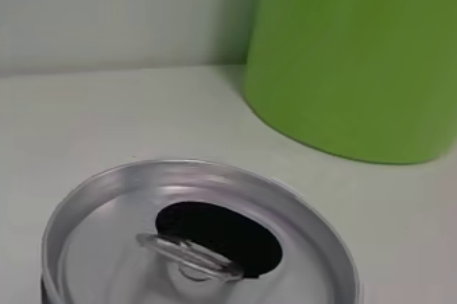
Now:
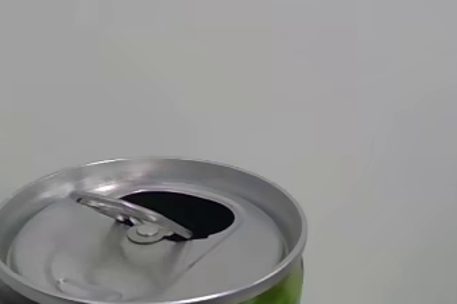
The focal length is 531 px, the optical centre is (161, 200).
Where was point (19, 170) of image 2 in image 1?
out of view
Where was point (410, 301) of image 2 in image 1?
out of view
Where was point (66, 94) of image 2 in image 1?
out of view
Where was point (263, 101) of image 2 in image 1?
out of view
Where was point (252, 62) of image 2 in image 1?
out of view
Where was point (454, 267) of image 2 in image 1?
out of view
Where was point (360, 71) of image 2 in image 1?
out of view
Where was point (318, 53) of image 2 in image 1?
out of view
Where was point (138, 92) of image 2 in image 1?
out of view
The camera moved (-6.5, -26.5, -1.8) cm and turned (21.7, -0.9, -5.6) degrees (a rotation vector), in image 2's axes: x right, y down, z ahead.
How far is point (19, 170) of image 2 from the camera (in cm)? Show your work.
Match in image 1: out of view, so can't triangulate
Depth by eye ≈ 25.7 cm
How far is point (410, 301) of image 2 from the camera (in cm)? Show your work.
Match in image 1: out of view, so can't triangulate
Depth by eye ≈ 34.4 cm
